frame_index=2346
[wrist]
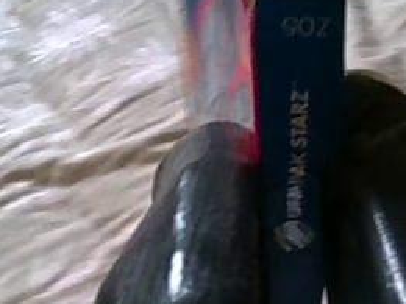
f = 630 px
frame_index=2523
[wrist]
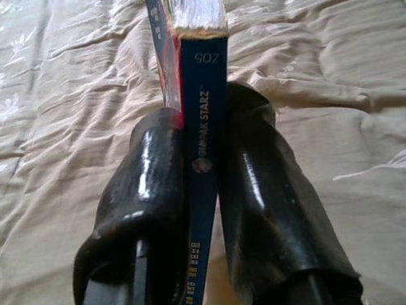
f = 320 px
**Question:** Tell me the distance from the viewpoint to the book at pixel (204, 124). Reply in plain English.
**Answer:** About 2.9 inches.

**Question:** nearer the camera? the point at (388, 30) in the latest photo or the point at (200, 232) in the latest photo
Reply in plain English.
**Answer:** Closer: the point at (200, 232) in the latest photo

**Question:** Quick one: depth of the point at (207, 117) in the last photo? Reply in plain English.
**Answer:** Looks like 2.9 inches.

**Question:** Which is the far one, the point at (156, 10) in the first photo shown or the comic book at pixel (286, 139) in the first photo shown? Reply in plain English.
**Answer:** That's the point at (156, 10) in the first photo shown.

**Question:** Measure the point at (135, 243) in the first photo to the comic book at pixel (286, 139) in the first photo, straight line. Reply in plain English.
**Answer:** Straight line: 0.8 inches.

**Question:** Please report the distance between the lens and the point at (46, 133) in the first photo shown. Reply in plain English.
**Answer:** I'd say 21.8 inches.

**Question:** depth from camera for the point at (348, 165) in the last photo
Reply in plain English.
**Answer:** Depth: 12.6 inches.

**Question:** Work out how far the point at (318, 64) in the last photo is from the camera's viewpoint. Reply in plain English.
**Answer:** About 16.3 inches from the camera.

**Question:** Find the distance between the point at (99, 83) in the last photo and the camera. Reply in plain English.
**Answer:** Estimated at 18.7 inches.

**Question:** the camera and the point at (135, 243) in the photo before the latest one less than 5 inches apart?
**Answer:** Yes

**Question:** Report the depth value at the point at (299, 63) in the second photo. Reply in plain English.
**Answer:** 16.4 inches, roughly.

